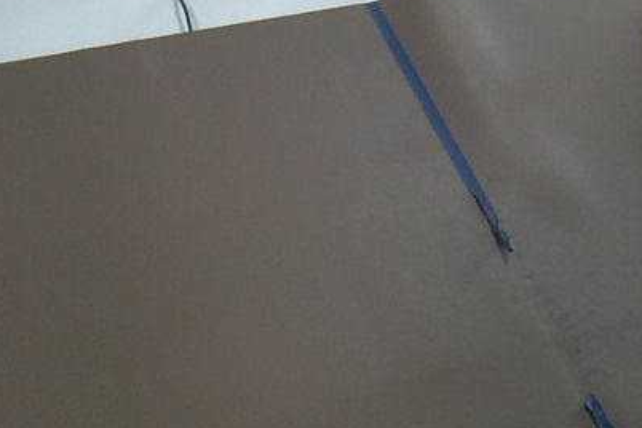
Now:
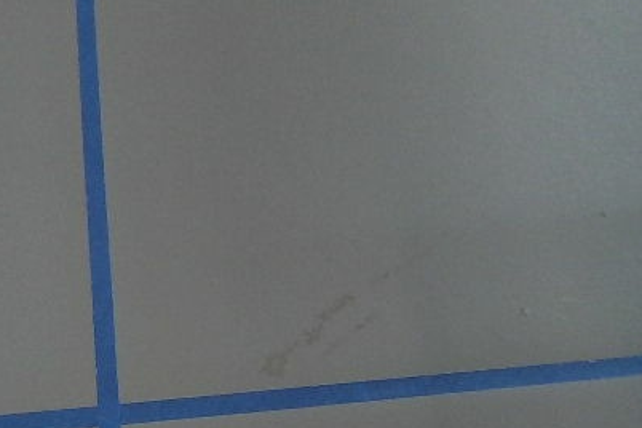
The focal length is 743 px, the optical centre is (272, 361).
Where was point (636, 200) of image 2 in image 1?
[374, 380]
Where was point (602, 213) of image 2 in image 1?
[347, 397]
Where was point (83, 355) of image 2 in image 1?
out of view
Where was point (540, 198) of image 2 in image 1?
[291, 394]
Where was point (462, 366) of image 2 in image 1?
out of view
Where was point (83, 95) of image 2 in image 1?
out of view
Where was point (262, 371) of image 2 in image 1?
out of view
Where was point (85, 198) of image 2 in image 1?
out of view
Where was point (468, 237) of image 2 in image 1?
out of view
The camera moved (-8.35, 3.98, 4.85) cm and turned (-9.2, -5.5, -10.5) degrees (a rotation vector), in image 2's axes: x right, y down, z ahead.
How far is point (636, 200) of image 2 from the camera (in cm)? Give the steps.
Same point in image 1: (374, 380)
Lens distortion: small
With the camera's turn undone = (374, 380) rotated by (9.2, 5.5, 10.5) degrees = (454, 285)
Shift in x = 454 - 636 = -182 px
Pixels from centre = 454 - 272 = 182 px
Depth = (focal length * move right - pixels from centre * move ahead) / shift = (743 * (-8.35) - 182 * 4.85) / (-182) = (-6204.05 - 882.7) / (-182) = -7086.75 / (-182) = 38.9 cm
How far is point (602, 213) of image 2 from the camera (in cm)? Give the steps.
Same point in image 1: (347, 397)
Lens distortion: small
With the camera's turn undone = (347, 397) rotated by (9.2, 5.5, 10.5) degrees = (423, 298)
Shift in x = 423 - 602 = -179 px
Pixels from centre = 423 - 272 = 151 px
Depth = (focal length * move right - pixels from centre * move ahead) / shift = (743 * (-8.35) - 151 * 4.85) / (-179) = (-6204.05 - 732.35) / (-179) = -6936.4 / (-179) = 38.8 cm
